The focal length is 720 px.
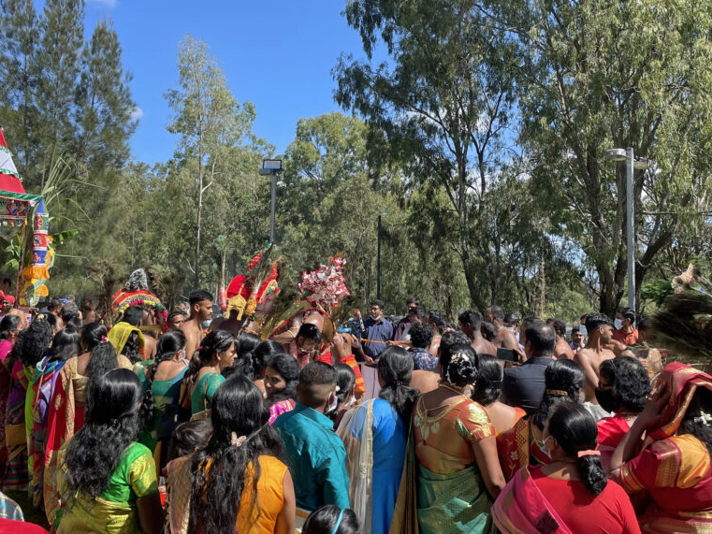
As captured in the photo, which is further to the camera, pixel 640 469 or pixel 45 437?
pixel 45 437

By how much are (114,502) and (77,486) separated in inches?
7.2

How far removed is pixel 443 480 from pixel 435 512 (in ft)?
0.63

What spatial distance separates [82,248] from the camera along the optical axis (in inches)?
1319

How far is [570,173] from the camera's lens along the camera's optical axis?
21.4m

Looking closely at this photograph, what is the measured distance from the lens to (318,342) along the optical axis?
612 cm

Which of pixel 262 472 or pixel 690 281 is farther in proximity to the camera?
pixel 690 281

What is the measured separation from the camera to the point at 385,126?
28136mm

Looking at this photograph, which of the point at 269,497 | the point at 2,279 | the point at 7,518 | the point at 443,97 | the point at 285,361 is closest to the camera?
the point at 7,518

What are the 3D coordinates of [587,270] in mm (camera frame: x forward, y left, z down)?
(25339, -7990, 133)

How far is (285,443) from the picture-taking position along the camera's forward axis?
11.2 ft

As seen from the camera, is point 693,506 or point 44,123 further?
point 44,123

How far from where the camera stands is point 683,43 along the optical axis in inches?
744

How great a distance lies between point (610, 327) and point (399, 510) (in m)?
3.70

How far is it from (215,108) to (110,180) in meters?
7.99

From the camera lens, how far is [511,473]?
12.9 ft

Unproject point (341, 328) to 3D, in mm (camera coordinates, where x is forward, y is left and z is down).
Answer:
(9425, 187, 809)

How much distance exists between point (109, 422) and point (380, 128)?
26.3 meters

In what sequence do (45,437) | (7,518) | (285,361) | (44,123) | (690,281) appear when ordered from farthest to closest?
(44,123) → (45,437) → (285,361) → (690,281) → (7,518)

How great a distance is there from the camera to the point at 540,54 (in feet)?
76.6

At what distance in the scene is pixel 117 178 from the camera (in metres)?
34.9

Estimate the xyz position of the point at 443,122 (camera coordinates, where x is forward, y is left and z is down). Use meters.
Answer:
(27.96, -3.37, -5.58)

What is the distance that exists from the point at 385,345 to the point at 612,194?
1428 cm
